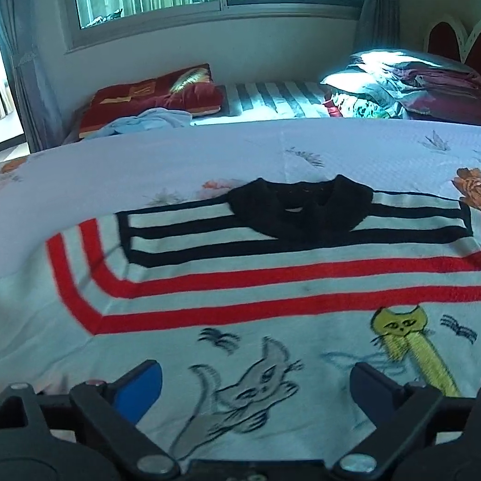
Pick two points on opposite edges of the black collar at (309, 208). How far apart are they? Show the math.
Physical size: about 14.8 cm
Edges: (233, 212), (369, 206)
Size in pixels = sqrt((369 - 233)^2 + (212 - 206)^2) = 136 px
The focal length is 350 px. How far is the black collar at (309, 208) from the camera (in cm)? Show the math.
Depth = focal length * physical size / size in pixels = 350 * 14.8 / 136 = 38.1 cm
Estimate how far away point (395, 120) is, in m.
0.525
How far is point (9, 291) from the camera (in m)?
0.286
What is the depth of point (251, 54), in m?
1.523
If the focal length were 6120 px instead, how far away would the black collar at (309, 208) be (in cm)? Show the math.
Depth = focal length * physical size / size in pixels = 6120 * 14.8 / 136 = 666.0 cm
